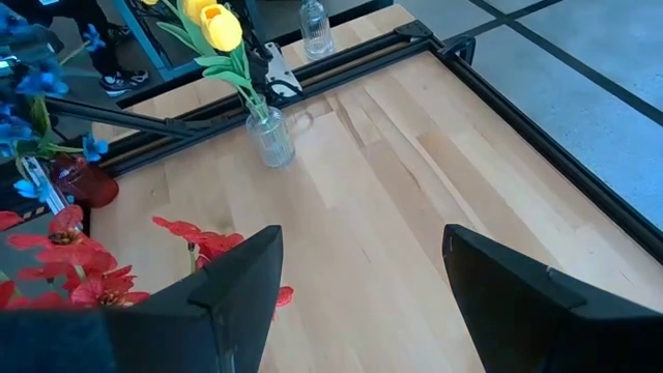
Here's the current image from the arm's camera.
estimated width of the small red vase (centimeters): 6.2
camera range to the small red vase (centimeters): 54.5
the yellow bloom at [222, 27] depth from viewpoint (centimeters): 30.1
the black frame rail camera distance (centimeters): 64.6
